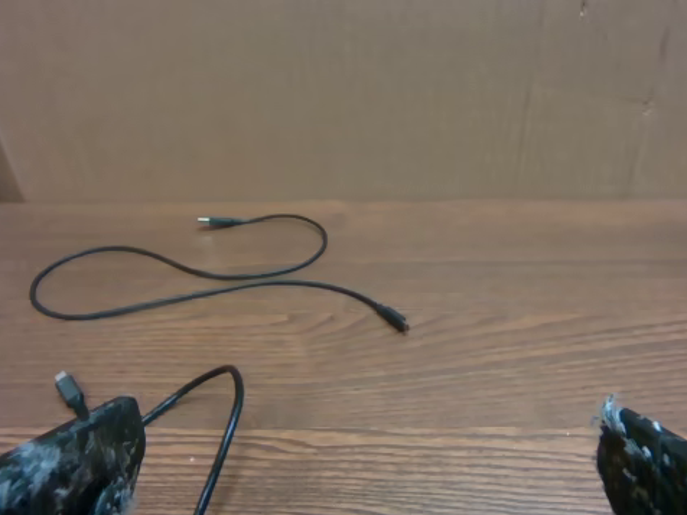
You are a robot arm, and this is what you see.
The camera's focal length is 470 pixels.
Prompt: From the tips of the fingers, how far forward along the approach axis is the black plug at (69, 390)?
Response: 17.6 centimeters

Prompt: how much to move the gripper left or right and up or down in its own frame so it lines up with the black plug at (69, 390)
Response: 21.1 centimeters left, 14.8 centimeters down

